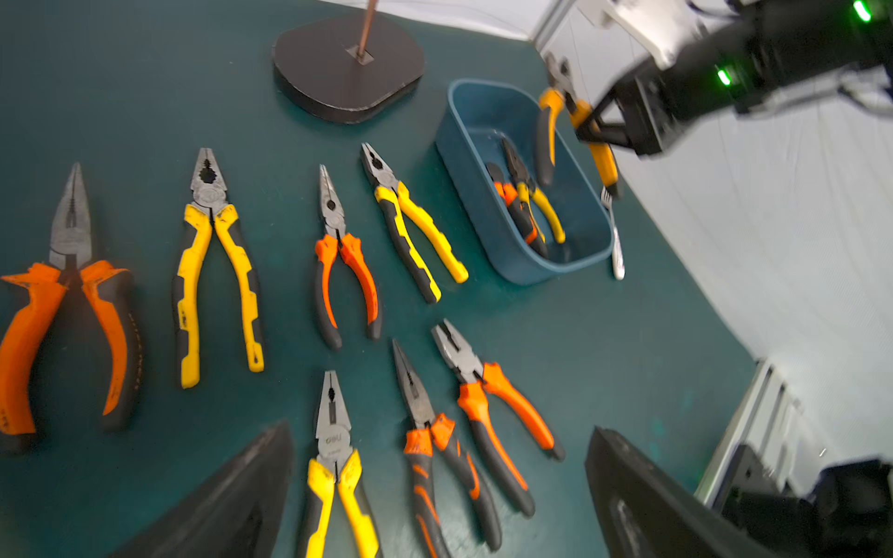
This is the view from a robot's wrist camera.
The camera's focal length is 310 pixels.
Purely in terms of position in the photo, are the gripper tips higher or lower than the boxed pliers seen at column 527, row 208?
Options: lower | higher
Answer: lower
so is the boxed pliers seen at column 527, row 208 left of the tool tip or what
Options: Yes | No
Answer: No
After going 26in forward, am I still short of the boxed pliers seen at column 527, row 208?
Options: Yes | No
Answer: No
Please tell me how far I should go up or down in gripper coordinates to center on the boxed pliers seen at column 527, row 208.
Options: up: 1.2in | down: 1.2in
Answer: down: 1.2in
